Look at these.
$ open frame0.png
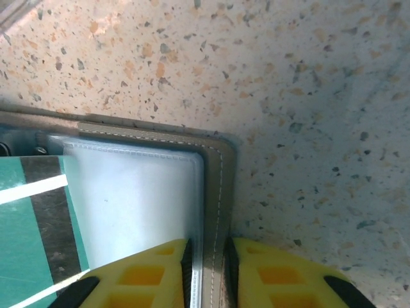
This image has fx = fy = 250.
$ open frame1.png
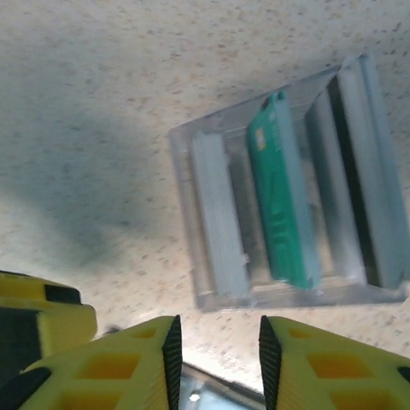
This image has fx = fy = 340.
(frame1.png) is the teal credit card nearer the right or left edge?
Right
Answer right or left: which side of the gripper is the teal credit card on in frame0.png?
Left
